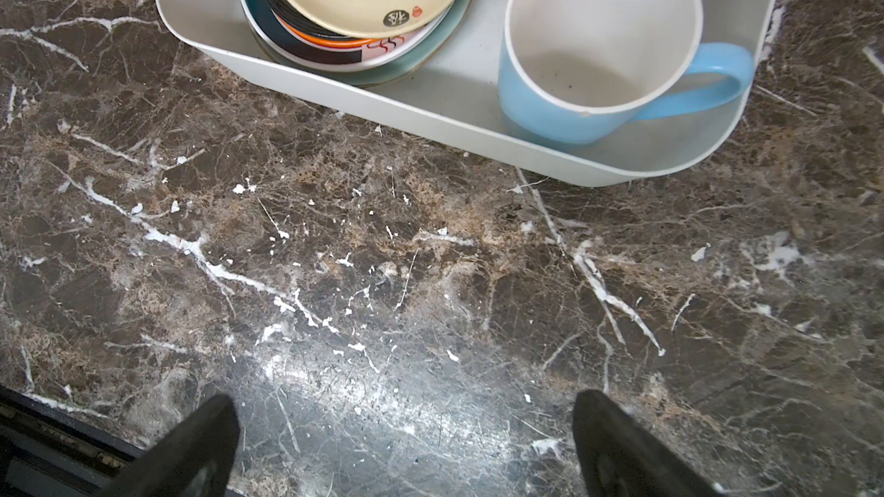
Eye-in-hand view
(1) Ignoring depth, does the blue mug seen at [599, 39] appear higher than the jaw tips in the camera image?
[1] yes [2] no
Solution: 1
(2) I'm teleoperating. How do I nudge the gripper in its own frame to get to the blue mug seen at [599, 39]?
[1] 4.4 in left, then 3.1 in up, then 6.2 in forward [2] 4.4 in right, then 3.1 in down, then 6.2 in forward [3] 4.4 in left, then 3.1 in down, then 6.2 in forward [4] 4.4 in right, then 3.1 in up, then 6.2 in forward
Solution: 4
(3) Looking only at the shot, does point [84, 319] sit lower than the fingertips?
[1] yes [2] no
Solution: 2
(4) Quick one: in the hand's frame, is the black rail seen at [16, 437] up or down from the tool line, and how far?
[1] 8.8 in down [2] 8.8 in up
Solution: 1
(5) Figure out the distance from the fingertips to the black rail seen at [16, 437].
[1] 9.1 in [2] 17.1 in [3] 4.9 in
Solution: 2
